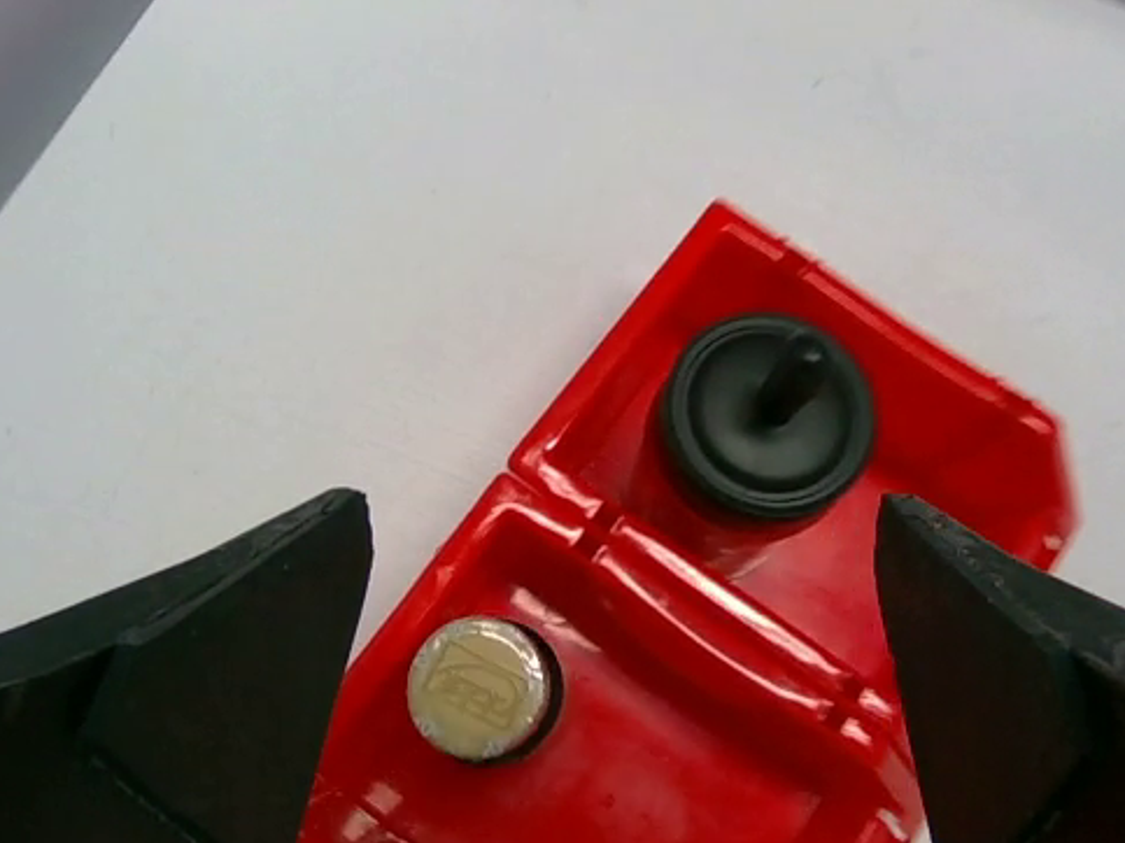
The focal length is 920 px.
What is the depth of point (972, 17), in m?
0.46
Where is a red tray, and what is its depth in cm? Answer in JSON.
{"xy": [711, 802], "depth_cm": 32.5}
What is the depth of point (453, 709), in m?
0.18
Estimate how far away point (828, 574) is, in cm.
35.7
